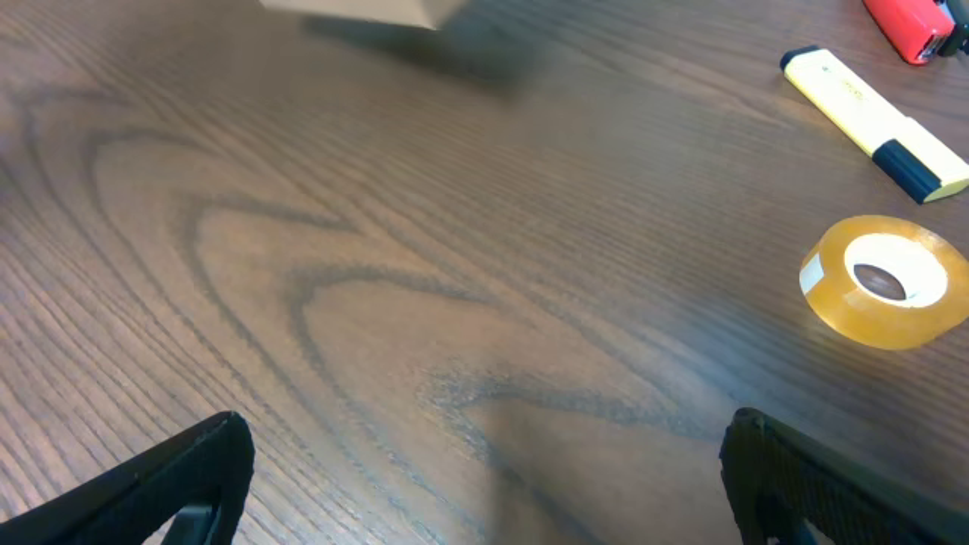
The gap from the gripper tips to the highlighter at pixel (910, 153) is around 26.6 centimeters.
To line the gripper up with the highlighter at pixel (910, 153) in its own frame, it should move 20.6 centimeters right and 2.5 centimeters up.
